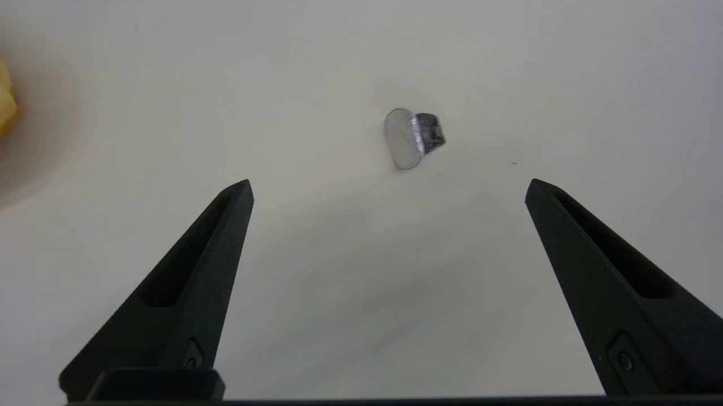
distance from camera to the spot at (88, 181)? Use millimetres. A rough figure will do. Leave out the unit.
224

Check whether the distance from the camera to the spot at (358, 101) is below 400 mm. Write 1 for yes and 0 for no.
1

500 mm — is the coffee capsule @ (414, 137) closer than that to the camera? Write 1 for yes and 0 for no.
1

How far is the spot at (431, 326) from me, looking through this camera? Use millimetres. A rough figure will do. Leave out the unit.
240

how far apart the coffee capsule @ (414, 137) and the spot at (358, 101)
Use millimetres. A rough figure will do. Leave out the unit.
44

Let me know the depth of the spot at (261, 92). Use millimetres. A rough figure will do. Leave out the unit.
224

